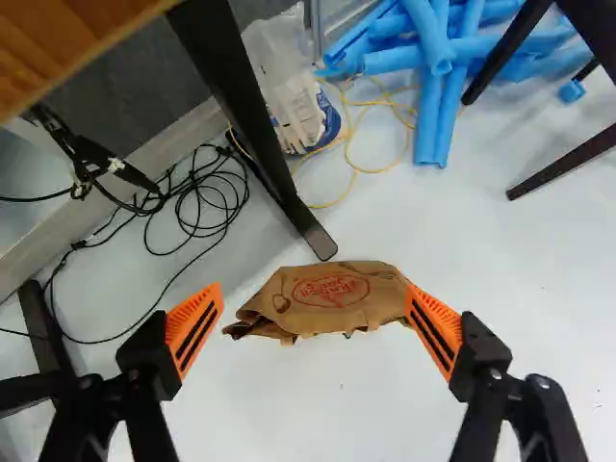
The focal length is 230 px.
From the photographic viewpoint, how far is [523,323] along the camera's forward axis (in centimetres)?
65.2

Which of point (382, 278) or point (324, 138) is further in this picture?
point (324, 138)

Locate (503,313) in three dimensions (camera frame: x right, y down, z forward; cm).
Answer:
(54.1, 21.1, 66.1)

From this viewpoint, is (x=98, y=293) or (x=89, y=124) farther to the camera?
(x=98, y=293)

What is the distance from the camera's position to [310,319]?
0.414 metres

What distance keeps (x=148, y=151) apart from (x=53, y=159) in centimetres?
22.9

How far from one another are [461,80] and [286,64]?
585 millimetres

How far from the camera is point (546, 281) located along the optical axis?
67.3 centimetres

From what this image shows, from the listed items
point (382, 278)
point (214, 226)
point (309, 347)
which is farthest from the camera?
point (214, 226)

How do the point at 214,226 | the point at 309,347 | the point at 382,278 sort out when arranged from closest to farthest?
the point at 382,278 → the point at 309,347 → the point at 214,226

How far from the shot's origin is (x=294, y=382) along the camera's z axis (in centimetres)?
65.1

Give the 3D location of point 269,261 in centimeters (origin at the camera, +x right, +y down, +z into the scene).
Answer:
(-15.1, 6.7, 73.9)

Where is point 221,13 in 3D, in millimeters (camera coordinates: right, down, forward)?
(-91, -217, 215)

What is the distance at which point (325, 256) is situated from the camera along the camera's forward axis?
701 millimetres

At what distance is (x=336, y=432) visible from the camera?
619 mm

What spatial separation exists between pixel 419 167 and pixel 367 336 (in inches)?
22.63

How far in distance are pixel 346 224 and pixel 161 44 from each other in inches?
26.75

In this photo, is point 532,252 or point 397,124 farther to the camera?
point 397,124

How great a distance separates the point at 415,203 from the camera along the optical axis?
0.754m

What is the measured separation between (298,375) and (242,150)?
0.746 metres

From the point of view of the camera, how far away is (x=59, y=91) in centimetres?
49.5

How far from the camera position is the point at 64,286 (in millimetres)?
763

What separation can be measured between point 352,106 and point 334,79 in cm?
12.8
